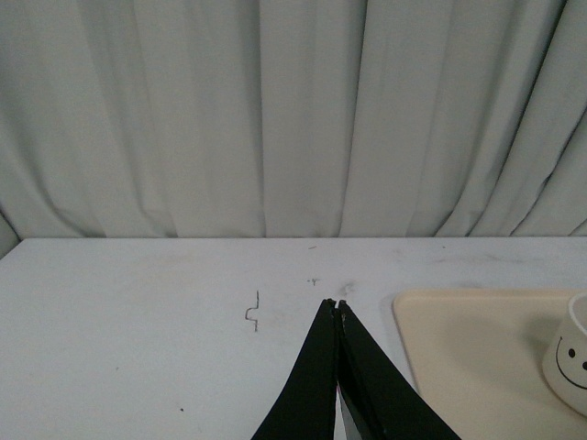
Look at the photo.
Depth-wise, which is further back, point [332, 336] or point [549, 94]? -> Point [549, 94].
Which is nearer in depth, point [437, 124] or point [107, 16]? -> Point [107, 16].
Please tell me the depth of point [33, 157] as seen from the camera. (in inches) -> Roughly 20.0 inches.
